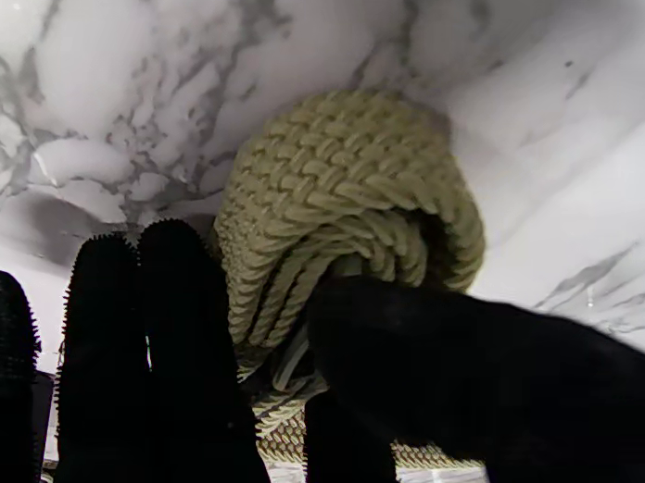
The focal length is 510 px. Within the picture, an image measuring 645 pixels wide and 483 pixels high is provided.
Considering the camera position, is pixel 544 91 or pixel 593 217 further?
pixel 593 217

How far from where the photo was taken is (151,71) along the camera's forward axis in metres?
0.10

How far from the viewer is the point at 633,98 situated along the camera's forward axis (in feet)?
0.41

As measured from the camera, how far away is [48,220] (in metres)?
0.12

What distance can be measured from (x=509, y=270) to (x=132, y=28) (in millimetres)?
138

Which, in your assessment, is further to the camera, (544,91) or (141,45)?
(544,91)

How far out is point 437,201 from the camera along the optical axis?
0.331 ft

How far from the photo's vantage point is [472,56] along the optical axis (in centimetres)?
10.8

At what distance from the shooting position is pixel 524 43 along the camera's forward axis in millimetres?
108

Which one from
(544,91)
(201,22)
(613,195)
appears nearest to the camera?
(201,22)

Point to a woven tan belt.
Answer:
(351,201)

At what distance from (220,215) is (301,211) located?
29mm

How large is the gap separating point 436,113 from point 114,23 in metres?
0.07

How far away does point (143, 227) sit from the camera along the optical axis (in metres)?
0.13

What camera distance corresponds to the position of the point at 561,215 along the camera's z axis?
0.16 metres

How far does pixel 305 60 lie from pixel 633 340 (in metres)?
0.21

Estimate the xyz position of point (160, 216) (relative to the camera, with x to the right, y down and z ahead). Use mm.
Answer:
(-42, -7, 128)

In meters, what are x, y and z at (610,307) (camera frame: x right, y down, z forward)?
(0.104, 0.025, 0.210)
